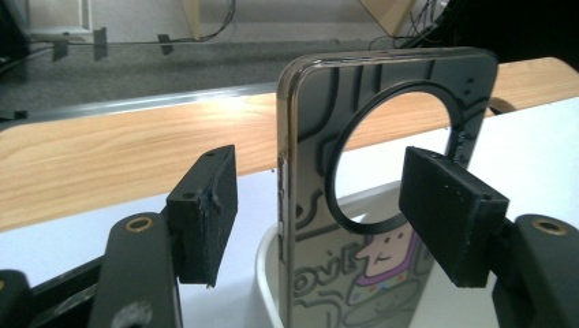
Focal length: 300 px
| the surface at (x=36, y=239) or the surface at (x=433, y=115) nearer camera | surface at (x=36, y=239) |
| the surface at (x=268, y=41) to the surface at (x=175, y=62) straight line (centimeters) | 48.2 |
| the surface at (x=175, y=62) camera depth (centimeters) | 128.6 |
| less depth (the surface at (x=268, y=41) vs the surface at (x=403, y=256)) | surface at (x=403, y=256) |
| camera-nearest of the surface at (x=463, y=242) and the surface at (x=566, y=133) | surface at (x=463, y=242) |
